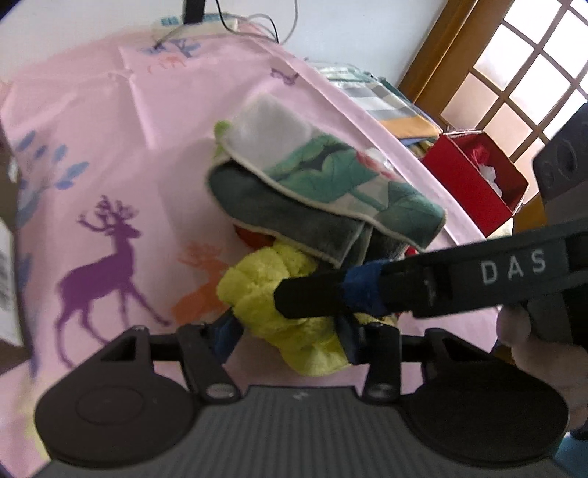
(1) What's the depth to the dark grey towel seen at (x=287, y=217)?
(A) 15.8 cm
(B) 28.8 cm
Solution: A
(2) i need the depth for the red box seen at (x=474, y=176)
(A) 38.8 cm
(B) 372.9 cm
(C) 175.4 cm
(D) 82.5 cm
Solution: A
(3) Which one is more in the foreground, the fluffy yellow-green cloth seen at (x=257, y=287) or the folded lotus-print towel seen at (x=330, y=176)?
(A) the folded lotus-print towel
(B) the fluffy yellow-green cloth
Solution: B
